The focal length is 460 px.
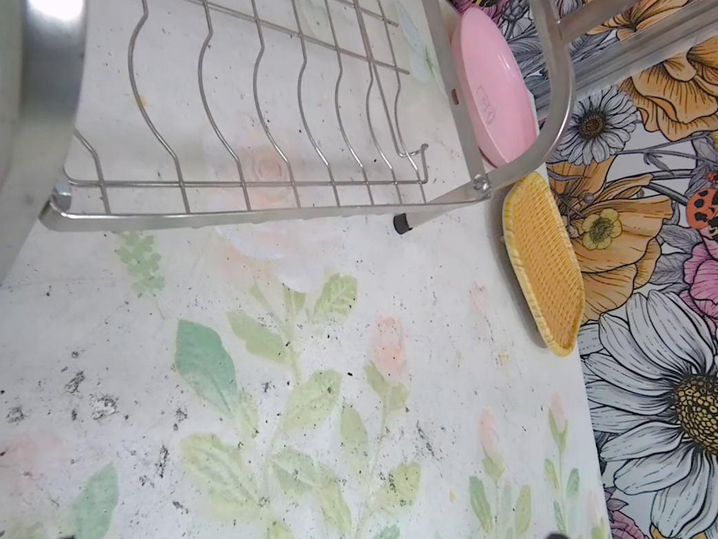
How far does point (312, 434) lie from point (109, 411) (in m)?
0.12

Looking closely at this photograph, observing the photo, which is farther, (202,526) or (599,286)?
(599,286)

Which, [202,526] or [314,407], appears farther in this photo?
[314,407]

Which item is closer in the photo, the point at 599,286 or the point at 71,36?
the point at 71,36

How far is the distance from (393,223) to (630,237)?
52.6cm

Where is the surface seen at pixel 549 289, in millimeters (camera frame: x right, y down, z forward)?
(240, 26, 620)

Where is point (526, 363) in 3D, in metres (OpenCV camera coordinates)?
(0.188, 0.101, 0.543)

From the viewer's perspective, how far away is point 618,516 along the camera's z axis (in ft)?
2.30

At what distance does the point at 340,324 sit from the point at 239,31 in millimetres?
195

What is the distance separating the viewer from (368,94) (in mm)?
415

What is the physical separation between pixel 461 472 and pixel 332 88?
0.32 meters

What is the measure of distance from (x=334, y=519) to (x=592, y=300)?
64.1cm

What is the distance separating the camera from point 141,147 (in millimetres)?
237

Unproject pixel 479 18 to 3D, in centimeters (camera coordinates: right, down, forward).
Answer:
(14.6, -28.8, 61.3)

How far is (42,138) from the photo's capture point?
9.3cm

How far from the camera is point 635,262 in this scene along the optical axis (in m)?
0.75

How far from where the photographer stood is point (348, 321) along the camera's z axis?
1.080 feet

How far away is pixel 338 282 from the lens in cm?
33.1

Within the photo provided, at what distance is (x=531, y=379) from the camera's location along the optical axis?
54.5 centimetres

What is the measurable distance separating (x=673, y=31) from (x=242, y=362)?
811 mm

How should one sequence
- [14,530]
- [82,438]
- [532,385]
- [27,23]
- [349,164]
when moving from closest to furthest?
[27,23] < [14,530] < [82,438] < [349,164] < [532,385]

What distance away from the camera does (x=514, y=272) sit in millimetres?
577

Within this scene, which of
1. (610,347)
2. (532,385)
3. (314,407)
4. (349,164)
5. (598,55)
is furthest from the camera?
(598,55)
